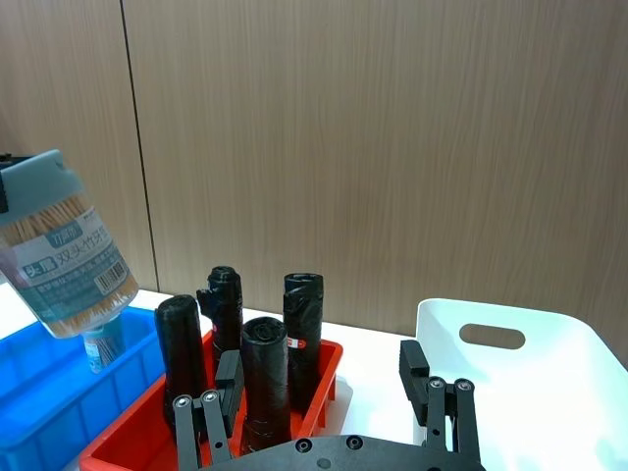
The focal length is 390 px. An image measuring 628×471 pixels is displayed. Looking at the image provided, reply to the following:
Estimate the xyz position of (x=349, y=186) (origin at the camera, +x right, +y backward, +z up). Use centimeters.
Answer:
(5.7, -58.8, 7.5)

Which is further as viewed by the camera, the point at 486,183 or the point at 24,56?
the point at 24,56

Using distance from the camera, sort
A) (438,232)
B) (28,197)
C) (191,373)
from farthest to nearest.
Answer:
(438,232) > (191,373) > (28,197)

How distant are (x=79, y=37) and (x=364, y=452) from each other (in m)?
0.79

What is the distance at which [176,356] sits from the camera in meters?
0.38

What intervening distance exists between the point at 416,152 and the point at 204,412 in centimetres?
48.2

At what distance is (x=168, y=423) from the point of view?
0.41 meters

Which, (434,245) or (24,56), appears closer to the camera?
(434,245)

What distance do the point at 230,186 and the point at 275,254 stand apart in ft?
0.45

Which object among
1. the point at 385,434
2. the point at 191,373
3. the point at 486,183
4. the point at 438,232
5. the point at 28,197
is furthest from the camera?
the point at 438,232

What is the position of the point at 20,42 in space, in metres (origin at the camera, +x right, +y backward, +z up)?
(-0.523, -0.687, 0.347)

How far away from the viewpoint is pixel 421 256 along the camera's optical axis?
0.59 m

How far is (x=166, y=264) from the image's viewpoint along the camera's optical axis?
29.15 inches

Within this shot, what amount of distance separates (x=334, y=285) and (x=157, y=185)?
1.187ft

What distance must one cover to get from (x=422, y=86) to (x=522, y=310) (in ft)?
1.03

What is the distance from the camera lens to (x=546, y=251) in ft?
1.73

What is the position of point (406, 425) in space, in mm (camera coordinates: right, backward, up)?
(111, -452, -223)

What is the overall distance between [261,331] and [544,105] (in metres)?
0.44

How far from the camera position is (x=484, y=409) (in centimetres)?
47.2

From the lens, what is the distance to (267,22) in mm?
552

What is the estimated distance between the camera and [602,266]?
51.1 centimetres

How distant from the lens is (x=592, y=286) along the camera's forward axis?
52.3 centimetres

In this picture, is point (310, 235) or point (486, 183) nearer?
point (486, 183)
